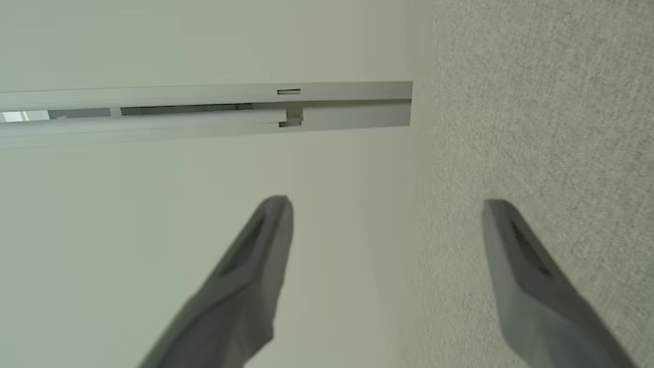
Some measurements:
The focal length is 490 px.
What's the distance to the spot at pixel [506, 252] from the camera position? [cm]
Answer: The camera is 9.0 cm from the spot at pixel [506, 252].
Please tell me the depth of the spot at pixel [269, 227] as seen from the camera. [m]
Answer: Depth: 0.098 m.
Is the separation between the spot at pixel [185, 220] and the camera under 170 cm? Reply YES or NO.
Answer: YES.
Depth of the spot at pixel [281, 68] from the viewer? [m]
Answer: That's 0.733 m.
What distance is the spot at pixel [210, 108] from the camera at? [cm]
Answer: About 77.8 cm.
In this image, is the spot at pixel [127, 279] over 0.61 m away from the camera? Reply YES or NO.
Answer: YES.
